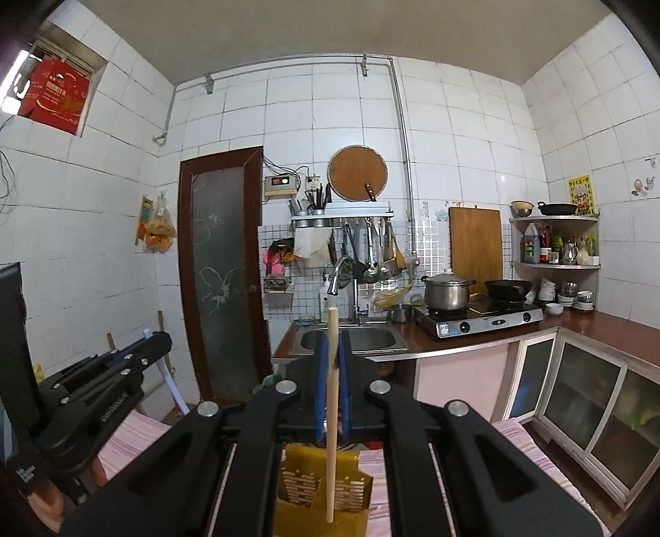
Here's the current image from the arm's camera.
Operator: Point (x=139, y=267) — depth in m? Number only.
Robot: 1.41
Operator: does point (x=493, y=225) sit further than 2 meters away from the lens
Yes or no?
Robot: no
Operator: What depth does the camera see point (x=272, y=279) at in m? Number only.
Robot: 1.42
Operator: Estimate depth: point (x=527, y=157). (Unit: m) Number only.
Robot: 1.47
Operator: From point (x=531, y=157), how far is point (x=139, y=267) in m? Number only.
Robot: 3.15
